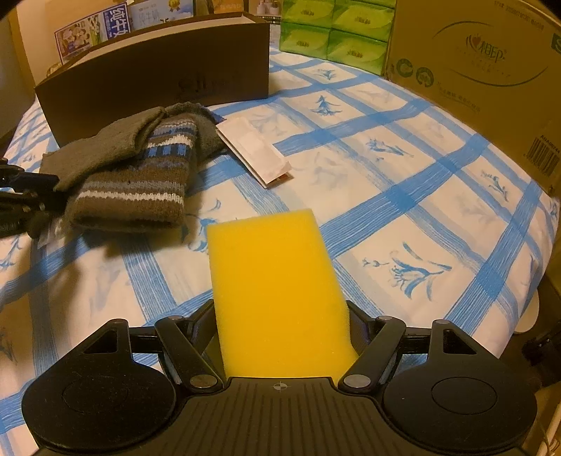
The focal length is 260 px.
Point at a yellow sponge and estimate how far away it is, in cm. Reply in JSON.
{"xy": [279, 301], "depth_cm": 12.1}
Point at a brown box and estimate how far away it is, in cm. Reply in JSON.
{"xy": [207, 60], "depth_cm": 26.7}
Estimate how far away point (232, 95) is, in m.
0.320
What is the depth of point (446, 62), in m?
0.303
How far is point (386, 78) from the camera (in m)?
0.436
